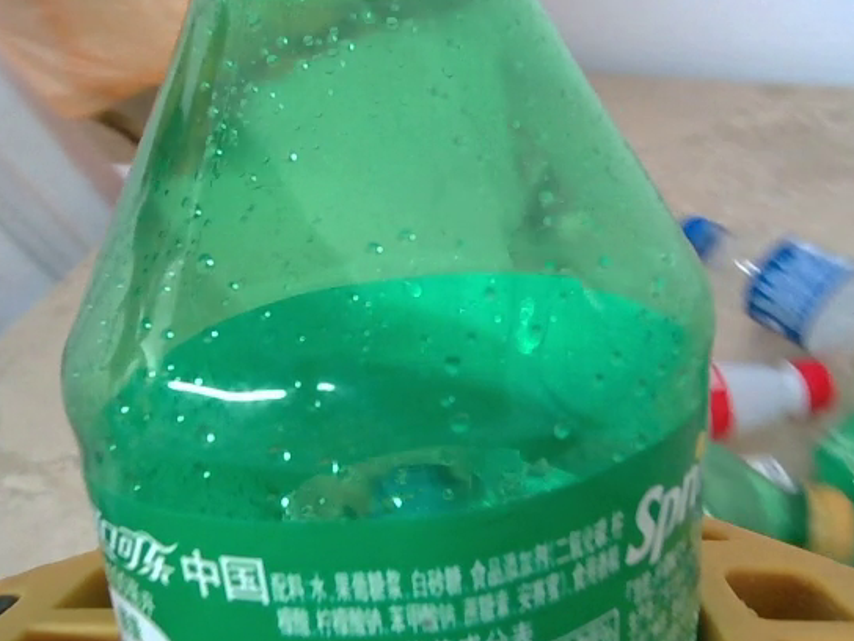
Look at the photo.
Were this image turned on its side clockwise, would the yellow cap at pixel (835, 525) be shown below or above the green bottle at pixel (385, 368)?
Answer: below
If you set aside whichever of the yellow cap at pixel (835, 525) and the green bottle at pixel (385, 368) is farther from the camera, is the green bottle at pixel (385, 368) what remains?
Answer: yes
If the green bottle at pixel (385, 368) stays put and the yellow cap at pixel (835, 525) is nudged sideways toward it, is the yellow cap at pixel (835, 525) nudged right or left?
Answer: left
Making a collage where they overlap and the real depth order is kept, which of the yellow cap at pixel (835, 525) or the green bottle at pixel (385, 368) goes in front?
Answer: the green bottle
